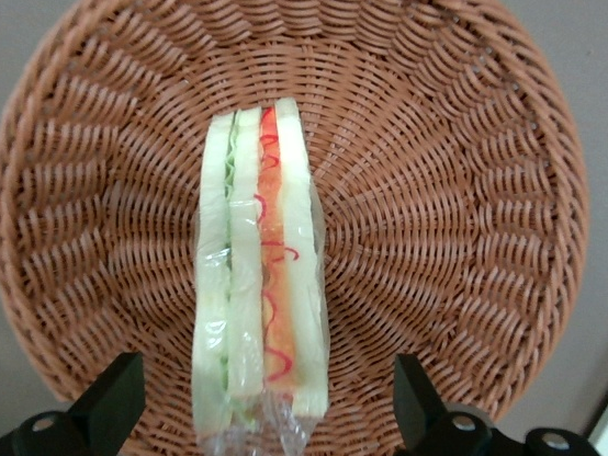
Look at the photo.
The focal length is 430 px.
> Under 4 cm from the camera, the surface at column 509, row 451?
No
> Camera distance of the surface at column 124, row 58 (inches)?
I'd estimate 8.2 in.
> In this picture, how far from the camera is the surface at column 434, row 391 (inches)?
The depth is 4.7 in.
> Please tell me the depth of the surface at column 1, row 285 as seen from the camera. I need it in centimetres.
About 21.1 cm.
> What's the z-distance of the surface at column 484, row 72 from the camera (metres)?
It's 0.201 m away.
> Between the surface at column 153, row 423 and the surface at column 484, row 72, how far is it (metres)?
0.256 m
